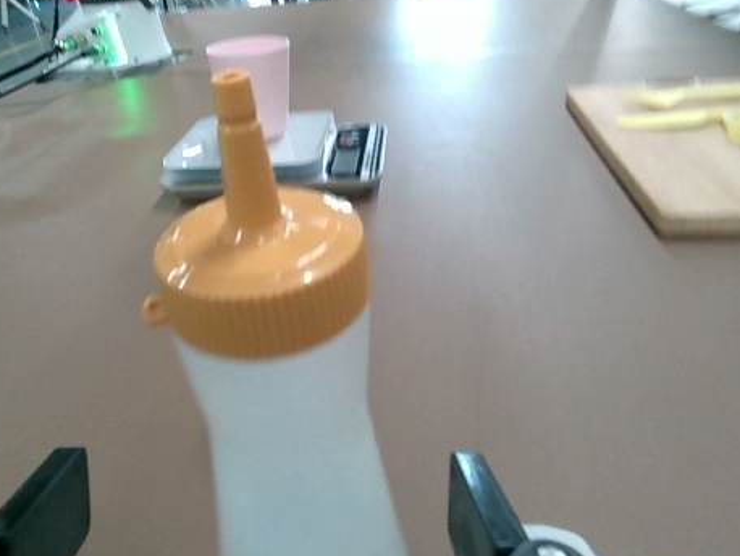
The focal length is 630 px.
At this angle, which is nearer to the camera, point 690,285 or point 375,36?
point 690,285

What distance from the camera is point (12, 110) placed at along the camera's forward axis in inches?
33.82

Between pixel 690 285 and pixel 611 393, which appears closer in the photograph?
pixel 611 393

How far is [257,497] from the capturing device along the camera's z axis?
171 mm

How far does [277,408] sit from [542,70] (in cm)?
83.0

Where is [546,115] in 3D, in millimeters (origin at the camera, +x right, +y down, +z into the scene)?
(195, -181, 701)

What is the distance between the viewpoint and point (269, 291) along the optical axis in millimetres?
134

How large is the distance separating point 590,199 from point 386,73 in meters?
0.482

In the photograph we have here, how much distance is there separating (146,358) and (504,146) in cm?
41.7

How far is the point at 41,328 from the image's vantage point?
1.294 ft

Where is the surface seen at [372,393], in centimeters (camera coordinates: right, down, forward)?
(0.1, 6.0, 33.5)

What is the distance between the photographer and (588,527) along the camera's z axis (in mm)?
265

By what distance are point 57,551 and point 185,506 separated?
6.08 inches

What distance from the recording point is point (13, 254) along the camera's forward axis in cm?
48.3

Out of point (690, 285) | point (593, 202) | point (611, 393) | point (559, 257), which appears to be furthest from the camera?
point (593, 202)

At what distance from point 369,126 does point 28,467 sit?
458 mm

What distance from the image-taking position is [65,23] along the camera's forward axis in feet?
3.309

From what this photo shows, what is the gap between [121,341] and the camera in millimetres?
381

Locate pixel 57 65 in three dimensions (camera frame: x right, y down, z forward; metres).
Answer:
(-0.539, -0.366, 1.012)

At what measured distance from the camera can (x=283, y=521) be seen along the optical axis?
175 millimetres

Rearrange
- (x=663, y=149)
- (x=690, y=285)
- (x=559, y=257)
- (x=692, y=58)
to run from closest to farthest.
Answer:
1. (x=690, y=285)
2. (x=559, y=257)
3. (x=663, y=149)
4. (x=692, y=58)

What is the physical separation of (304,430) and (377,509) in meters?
0.053

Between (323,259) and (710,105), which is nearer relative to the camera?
(323,259)
